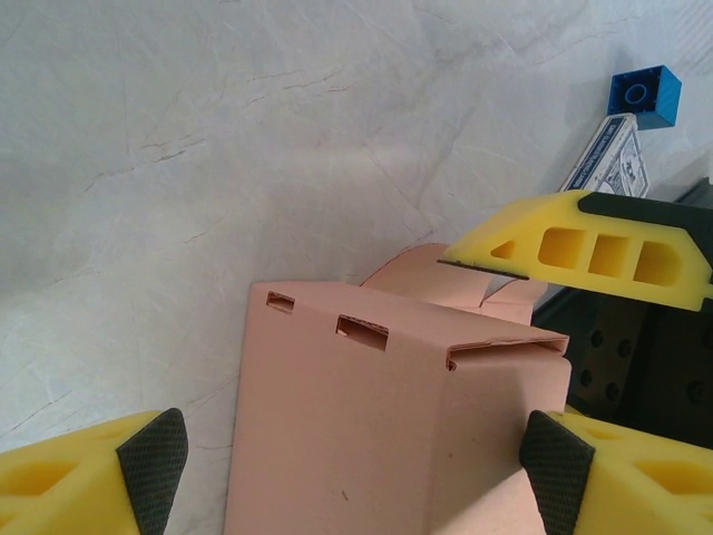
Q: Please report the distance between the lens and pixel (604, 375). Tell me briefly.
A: I'd say 0.161 m.
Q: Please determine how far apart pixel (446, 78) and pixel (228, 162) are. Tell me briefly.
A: Looks like 0.120 m.
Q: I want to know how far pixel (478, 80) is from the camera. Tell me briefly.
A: Somewhere near 0.226 m.
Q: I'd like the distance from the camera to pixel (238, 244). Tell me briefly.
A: It's about 0.158 m away.
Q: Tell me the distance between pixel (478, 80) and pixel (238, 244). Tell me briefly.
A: Looks like 0.154 m.
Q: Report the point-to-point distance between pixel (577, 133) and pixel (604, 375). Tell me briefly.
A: About 0.196 m, straight-line.
